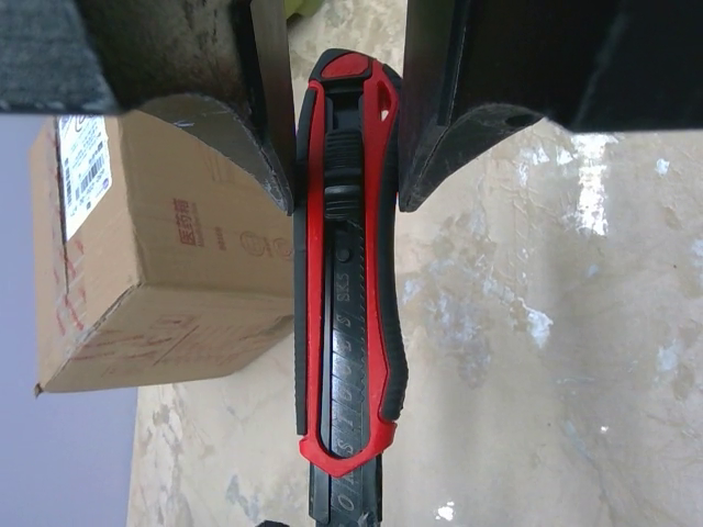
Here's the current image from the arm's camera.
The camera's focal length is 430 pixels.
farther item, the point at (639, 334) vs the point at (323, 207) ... The point at (639, 334).
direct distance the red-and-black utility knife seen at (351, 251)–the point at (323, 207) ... 1.7 cm.
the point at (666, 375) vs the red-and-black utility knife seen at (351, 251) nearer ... The red-and-black utility knife seen at (351, 251).
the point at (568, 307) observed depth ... 27.0 cm.
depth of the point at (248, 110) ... 7.2 cm.
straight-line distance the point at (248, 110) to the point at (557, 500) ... 29.6 cm.
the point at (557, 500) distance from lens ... 26.1 cm.
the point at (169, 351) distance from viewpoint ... 35.3 cm.
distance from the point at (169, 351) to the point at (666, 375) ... 34.1 cm.
